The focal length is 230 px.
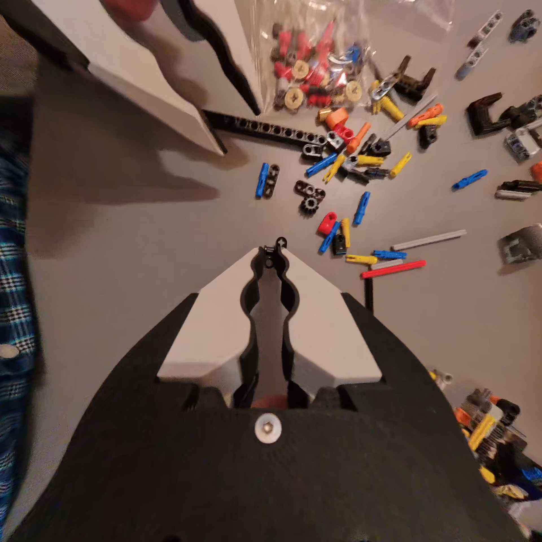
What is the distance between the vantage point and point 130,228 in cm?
16.2

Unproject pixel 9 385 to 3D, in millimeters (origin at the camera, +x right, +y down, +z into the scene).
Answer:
(-159, 70, 138)

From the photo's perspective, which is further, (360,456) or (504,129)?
(504,129)

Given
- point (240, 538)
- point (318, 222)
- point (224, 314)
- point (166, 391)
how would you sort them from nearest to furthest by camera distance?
point (240, 538)
point (166, 391)
point (224, 314)
point (318, 222)

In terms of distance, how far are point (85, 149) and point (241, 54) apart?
0.13 m

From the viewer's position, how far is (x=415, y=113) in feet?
0.55

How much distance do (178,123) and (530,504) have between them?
35.0 cm

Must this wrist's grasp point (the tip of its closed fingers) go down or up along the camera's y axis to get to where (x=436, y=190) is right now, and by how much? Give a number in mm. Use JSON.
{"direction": "up", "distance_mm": 45}

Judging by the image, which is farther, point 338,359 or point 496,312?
point 496,312

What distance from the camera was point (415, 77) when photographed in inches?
6.74

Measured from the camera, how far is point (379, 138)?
170 millimetres

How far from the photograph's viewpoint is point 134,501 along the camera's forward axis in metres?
0.04

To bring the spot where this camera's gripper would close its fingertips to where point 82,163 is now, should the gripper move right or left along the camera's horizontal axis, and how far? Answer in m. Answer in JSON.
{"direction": "left", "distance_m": 0.134}

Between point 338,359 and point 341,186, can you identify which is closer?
point 338,359

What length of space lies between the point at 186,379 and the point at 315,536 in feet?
0.14

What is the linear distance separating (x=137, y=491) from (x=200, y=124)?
0.458 ft

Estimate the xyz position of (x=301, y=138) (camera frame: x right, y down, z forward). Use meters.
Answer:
(0.022, -0.093, 0.160)

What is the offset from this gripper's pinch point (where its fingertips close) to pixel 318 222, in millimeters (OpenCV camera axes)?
(34, -21, 15)

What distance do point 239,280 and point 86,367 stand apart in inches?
5.65

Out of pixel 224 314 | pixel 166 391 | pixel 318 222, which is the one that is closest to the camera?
pixel 166 391

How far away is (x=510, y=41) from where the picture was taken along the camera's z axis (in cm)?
17.4

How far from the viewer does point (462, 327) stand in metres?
0.17

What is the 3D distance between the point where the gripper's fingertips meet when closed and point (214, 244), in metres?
0.04

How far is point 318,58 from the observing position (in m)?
0.16

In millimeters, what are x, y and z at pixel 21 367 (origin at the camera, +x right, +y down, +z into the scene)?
(-154, 59, 140)

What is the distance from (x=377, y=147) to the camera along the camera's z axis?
0.16 metres

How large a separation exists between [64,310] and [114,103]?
0.496 ft
